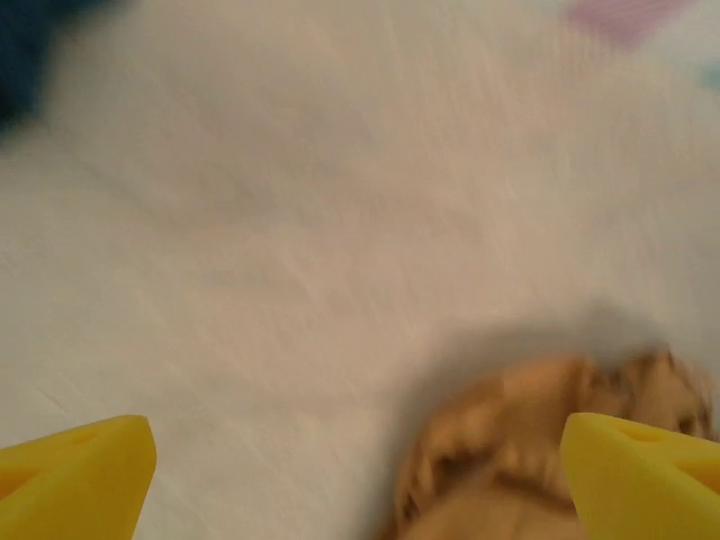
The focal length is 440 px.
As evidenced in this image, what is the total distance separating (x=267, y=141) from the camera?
0.27 m

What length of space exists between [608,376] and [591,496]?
0.27 metres

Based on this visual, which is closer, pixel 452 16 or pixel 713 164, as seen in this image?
pixel 452 16

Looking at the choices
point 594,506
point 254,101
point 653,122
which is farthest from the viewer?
point 653,122

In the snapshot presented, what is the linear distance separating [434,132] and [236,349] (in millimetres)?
200

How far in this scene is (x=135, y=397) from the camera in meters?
0.21

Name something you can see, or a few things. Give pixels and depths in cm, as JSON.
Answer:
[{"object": "shirt", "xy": [529, 451], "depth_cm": 23.1}]

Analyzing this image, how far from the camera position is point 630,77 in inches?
15.94

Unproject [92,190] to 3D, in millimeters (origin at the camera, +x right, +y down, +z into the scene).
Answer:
(-136, -42, 228)

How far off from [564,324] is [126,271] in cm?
28.1

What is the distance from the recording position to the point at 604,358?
316mm

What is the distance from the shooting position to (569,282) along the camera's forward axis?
0.32m

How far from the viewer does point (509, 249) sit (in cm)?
31.0

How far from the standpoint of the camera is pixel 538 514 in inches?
8.79

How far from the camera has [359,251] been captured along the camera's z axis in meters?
0.27

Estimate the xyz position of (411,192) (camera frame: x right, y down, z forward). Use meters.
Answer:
(0.038, -0.052, 0.294)

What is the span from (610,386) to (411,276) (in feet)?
0.47

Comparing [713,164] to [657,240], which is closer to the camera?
[657,240]
